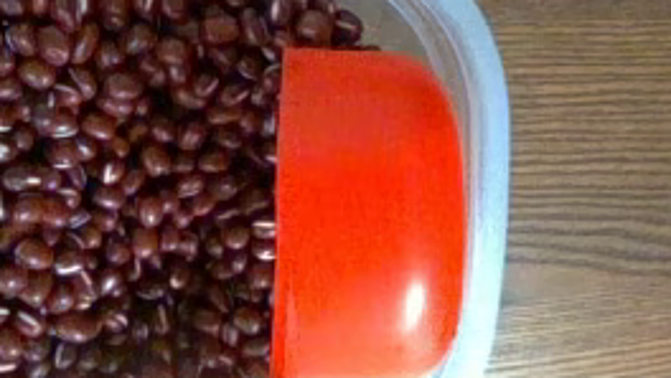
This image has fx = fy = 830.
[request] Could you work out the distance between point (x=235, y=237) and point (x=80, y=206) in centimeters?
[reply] Approximately 3.1cm
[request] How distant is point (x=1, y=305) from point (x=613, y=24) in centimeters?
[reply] Approximately 18.7cm
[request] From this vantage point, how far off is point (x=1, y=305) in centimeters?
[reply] Approximately 15.3cm
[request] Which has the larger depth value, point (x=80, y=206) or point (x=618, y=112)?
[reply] Point (x=618, y=112)
